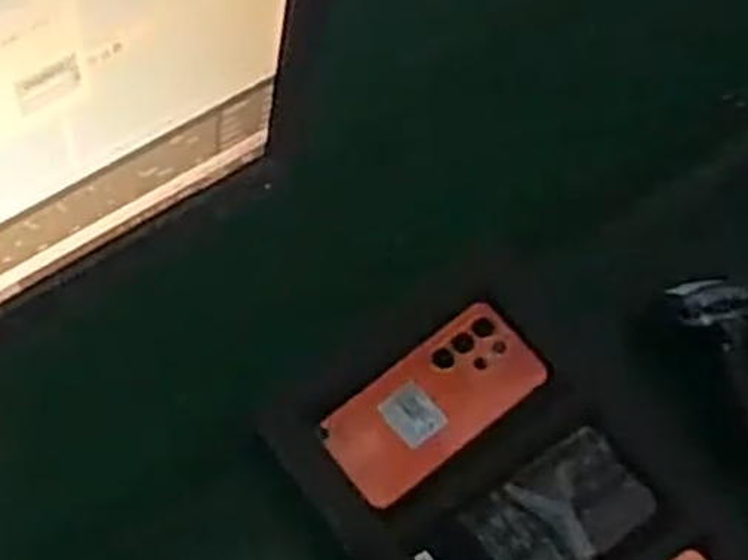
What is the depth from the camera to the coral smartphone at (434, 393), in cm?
78.1
